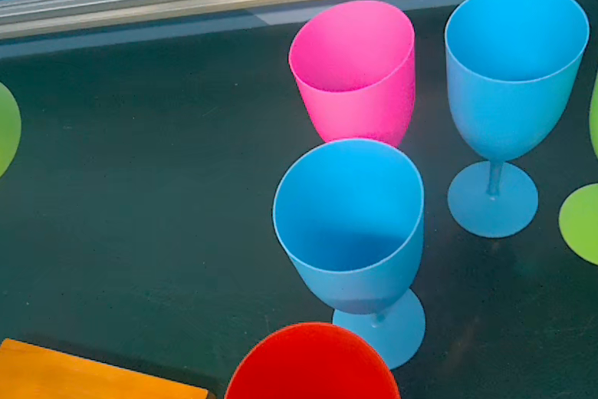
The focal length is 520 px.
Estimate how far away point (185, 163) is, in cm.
55.1
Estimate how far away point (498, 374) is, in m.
0.381
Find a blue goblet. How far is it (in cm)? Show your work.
Pixel: (520, 27)
Opposite edges: (447, 91), (555, 124)
Apparent size = sqrt((555 - 447)^2 + (124 - 91)^2) = 113 px
Physical size ≈ 7.0 cm
Distance = focal length * physical size / apparent size = 520 * 7.0 / 113 = 32.2 cm
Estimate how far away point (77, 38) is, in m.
0.684
